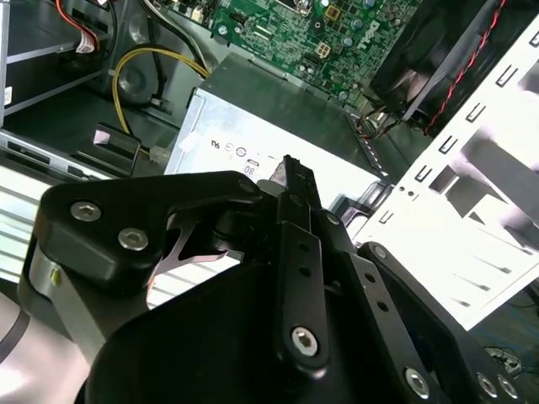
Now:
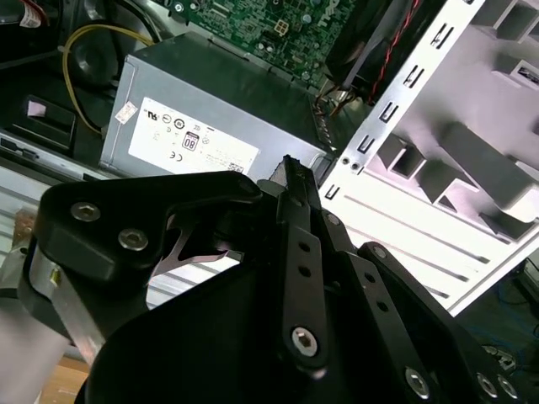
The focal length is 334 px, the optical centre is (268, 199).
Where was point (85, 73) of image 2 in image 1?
[126, 92]
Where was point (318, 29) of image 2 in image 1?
[358, 51]
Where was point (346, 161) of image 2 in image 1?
[402, 188]
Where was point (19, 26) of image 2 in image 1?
[75, 52]
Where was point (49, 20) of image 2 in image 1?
[99, 44]
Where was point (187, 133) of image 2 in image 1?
[247, 160]
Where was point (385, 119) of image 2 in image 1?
[444, 151]
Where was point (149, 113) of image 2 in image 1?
[212, 141]
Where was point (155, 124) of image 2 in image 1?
[217, 152]
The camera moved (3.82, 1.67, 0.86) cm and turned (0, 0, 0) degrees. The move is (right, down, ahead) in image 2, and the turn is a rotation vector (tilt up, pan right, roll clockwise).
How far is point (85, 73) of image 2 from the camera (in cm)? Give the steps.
Match in image 1: (126, 92)
Lens distortion: small
Corrected for the turn = (126, 92) rotated by (0, 0, 0) degrees = (126, 92)
Disparity in x = 126 - 85 = 41 px
Pixels from centre = 126 - 268 = -142 px
Depth = (focal length * move right - pixels from centre * move ahead) / disparity = (334 * 3.82 - (-142) * 0.86) / 41 = (1275.88 - (-122.12)) / 41 = 1398 / 41 = 34.1 cm
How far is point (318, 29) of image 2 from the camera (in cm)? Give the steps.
Match in image 1: (358, 51)
Lens distortion: small
Corrected for the turn = (358, 51) rotated by (0, 0, 0) degrees = (358, 51)
Disparity in x = 358 - 318 = 40 px
Pixels from centre = 358 - 268 = 90 px
Depth = (focal length * move right - pixels from centre * move ahead) / disparity = (334 * 3.82 - 90 * 0.86) / 40 = (1275.88 - 77.4) / 40 = 1198.48 / 40 = 30.0 cm
